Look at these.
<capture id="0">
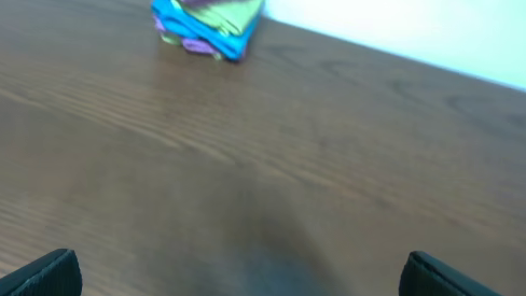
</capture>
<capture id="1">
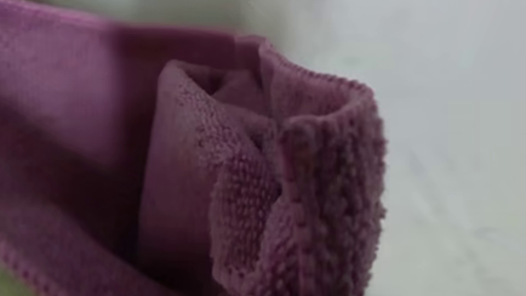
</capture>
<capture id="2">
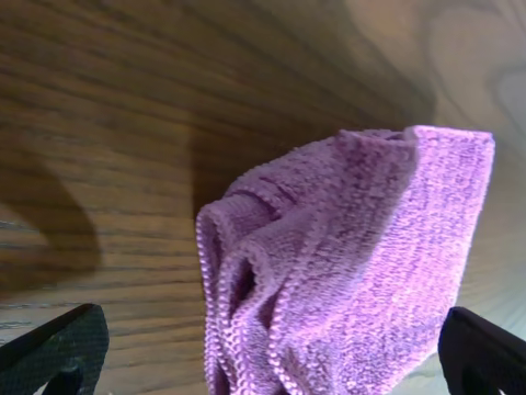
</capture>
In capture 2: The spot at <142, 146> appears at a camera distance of 4.4 inches.
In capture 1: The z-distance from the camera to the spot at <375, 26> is 8.1 inches.
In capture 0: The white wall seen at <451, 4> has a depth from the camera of 23.4 inches.
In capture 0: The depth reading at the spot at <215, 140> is 15.9 inches.
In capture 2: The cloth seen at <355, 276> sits 4.5 inches from the camera.
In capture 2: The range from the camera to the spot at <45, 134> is 3.8 inches.
